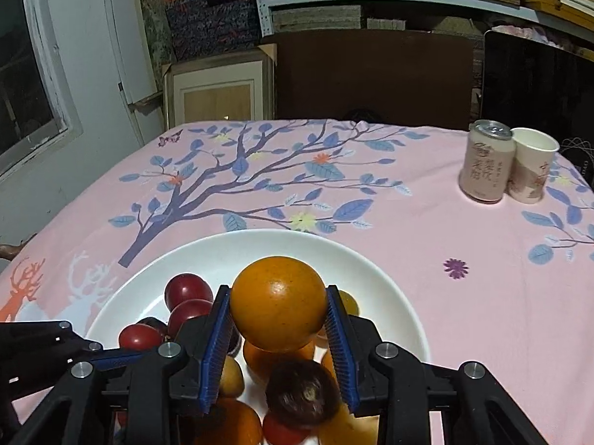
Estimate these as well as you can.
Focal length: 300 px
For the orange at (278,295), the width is 36 millimeters.
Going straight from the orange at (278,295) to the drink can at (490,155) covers 315 millimeters.
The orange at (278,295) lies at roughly 100 millimeters from the camera.
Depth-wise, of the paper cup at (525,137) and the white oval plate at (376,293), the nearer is the white oval plate.
